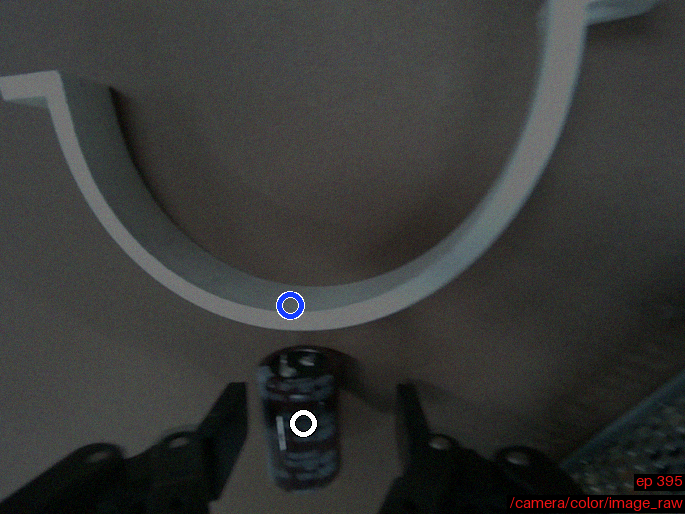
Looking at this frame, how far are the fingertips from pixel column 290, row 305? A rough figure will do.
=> 2 inches
